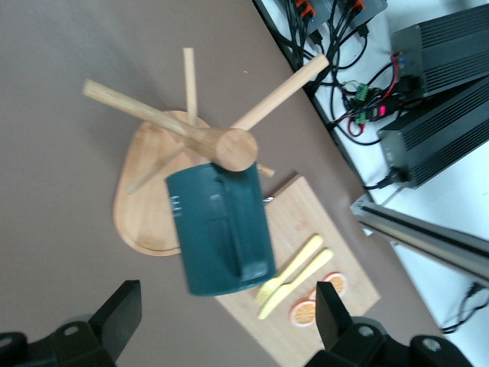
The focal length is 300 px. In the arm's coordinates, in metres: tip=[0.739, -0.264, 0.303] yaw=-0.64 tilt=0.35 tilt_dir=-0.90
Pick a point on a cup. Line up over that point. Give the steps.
Cup: at (221, 233)
Going straight down, the gripper lands at: (208, 262)
Offset right in the picture ≈ 0.010 m
Offset up in the picture ≈ 0.021 m
Picture right, in the arm's axes = (cos(yaw), sin(yaw)) = (cos(-0.64), sin(-0.64)) = (0.802, -0.597)
Picture up, in the arm's axes = (-sin(yaw), cos(yaw)) = (0.597, 0.802)
Move = offset right * picture right + offset up * picture up = 0.010 * (0.802, -0.597) + 0.021 * (0.597, 0.802) = (0.021, 0.011) m
New position = tip + move = (0.739, -0.264) + (0.021, 0.011) = (0.760, -0.253) m
Length of the move = sqrt(0.021^2 + 0.011^2) = 0.024 m
Lined up already (within 0.02 m)? 0.024 >= 0.02, so no
